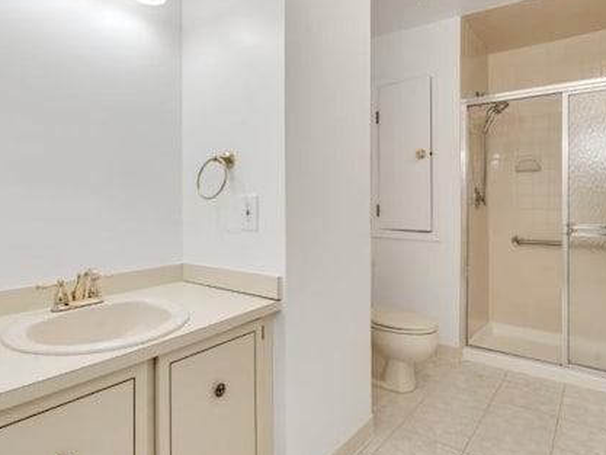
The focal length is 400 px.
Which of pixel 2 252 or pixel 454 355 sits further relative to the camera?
pixel 454 355

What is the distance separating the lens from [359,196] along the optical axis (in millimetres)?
1779

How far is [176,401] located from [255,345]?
0.32 meters

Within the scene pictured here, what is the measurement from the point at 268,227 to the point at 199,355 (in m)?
0.48

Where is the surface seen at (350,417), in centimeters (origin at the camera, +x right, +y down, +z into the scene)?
(20, 81, 177)

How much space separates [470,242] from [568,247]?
564 millimetres

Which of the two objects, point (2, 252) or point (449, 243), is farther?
point (449, 243)

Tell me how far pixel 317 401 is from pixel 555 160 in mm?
2576

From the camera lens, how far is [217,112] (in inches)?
60.3

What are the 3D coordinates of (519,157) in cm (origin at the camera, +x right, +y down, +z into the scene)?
(165, -55, 314)

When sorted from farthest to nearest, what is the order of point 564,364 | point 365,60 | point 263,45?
1. point 564,364
2. point 365,60
3. point 263,45

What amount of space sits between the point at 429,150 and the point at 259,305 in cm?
197

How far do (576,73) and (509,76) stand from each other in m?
0.43

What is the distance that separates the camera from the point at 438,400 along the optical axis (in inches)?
90.2

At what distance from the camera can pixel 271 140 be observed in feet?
4.51

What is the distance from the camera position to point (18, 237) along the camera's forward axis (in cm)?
119

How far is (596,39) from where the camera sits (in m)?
2.92

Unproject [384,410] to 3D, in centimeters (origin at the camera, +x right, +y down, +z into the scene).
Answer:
(41, 94, 215)

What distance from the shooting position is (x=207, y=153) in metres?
1.58

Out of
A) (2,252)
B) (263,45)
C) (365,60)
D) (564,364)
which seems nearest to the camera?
(2,252)

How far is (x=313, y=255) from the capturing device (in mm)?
1503

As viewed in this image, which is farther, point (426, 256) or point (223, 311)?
point (426, 256)

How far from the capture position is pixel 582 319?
2668 millimetres
